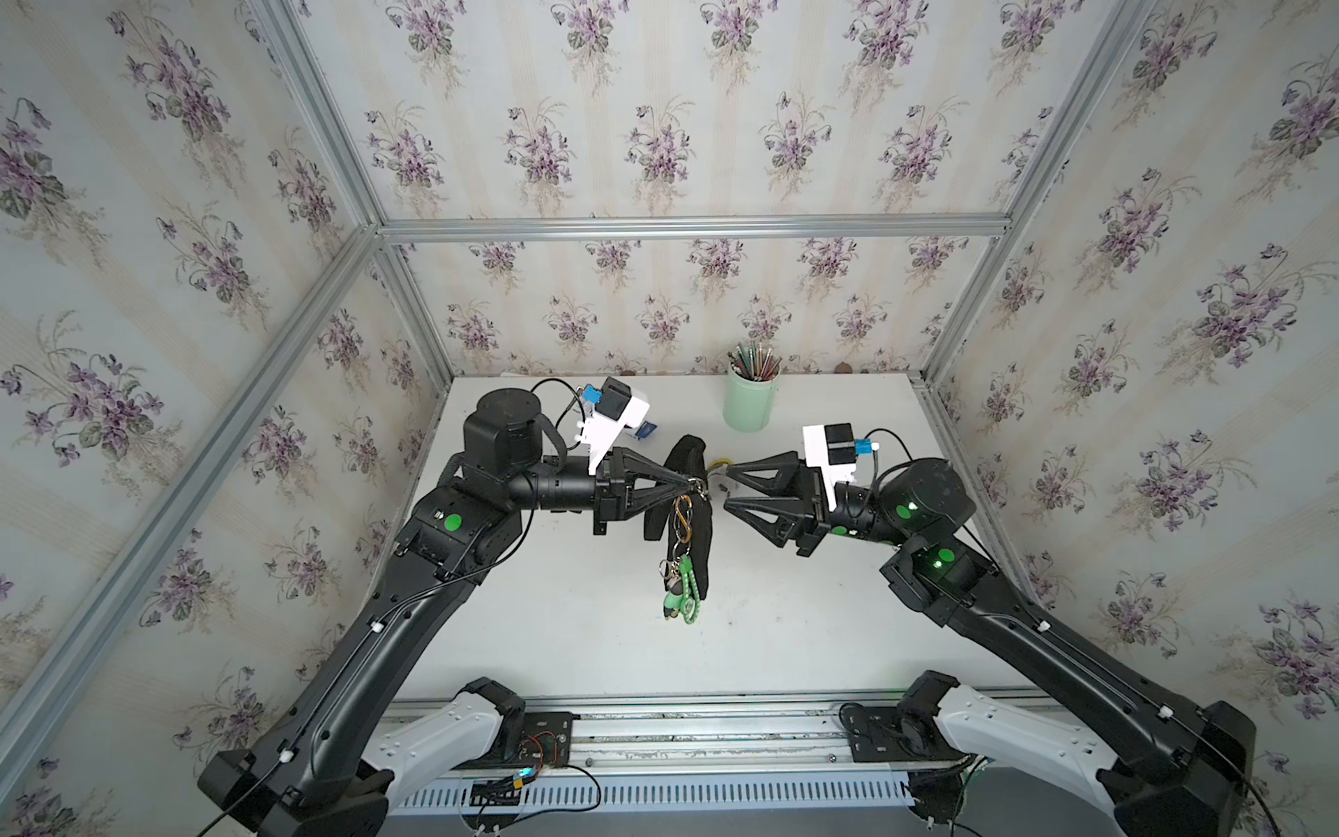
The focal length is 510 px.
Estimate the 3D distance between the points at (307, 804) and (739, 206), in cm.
99.5
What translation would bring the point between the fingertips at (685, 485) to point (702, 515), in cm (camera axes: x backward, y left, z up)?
-1.4, -1.9, -3.5
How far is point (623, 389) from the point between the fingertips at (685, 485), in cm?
13.2
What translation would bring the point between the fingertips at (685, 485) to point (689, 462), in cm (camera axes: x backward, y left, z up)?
-17.1, -0.9, 1.2
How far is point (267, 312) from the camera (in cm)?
73.3
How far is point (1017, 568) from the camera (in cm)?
97.3
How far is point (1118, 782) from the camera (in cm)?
45.2
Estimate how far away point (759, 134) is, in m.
0.875
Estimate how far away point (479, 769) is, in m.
0.719
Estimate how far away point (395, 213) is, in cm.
95.8
